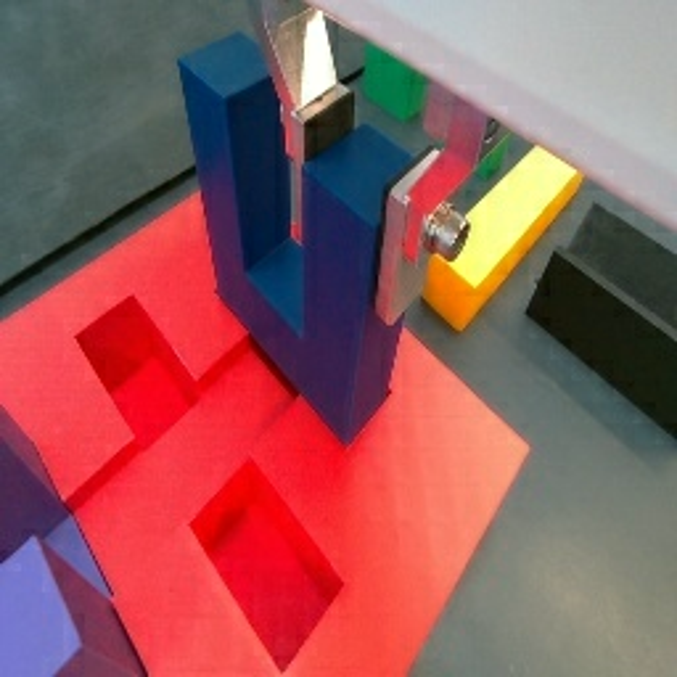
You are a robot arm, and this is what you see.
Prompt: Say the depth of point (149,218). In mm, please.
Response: Maybe 341 millimeters.

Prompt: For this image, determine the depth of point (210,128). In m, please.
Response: Close to 0.168 meters.

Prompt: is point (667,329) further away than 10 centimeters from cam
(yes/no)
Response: yes

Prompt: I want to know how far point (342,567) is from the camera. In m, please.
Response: 0.168 meters or so.

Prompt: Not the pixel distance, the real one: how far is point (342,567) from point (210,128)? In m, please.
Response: Just about 0.144 meters.

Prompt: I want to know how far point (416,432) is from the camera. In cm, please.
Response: Somewhere near 19.8 centimeters.

